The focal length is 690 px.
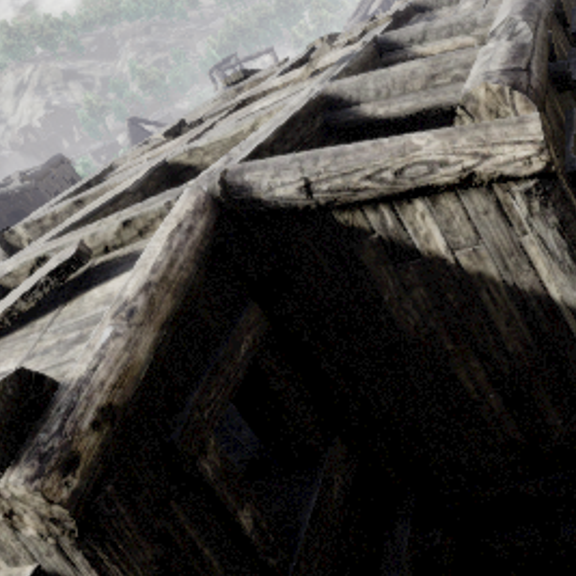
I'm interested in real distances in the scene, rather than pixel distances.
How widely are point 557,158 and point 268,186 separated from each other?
2.01 m

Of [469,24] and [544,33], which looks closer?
[544,33]

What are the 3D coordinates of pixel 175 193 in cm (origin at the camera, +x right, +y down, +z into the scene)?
(-79, -73, 524)

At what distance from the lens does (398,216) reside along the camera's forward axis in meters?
4.73

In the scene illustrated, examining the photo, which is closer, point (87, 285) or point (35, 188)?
point (87, 285)

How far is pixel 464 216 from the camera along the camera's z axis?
14.7 ft

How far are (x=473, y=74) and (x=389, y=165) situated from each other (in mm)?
887

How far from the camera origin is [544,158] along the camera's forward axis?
4.02 metres

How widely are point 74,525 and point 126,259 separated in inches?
87.8

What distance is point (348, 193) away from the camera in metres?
4.70

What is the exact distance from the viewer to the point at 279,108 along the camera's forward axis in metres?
7.12

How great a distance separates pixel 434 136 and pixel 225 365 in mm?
2003

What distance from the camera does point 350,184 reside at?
15.3 feet

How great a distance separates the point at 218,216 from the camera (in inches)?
197

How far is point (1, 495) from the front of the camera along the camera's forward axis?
3.48 meters

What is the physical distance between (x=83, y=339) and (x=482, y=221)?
2.67 m

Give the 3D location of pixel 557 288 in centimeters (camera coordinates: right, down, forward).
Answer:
(183, -1, 447)

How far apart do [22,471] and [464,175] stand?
9.57 ft

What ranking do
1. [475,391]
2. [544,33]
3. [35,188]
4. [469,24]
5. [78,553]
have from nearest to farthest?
[78,553]
[475,391]
[544,33]
[469,24]
[35,188]

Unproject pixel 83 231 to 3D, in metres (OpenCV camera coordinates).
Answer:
(-1.58, -0.48, 5.76)

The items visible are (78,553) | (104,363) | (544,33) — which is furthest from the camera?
(544,33)

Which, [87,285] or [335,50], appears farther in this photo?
[335,50]

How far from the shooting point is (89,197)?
8.69 metres
